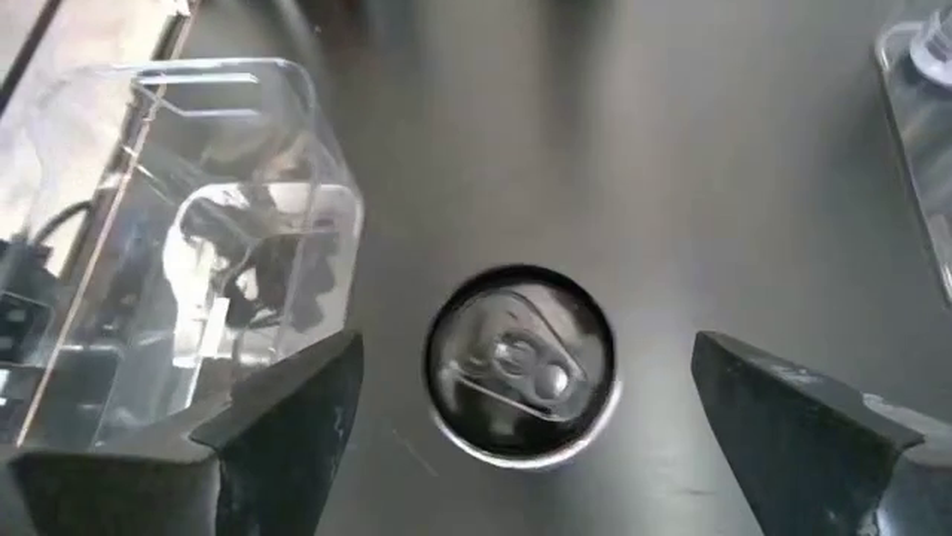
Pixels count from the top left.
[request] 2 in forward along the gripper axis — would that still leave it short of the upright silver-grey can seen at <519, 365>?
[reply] Yes.
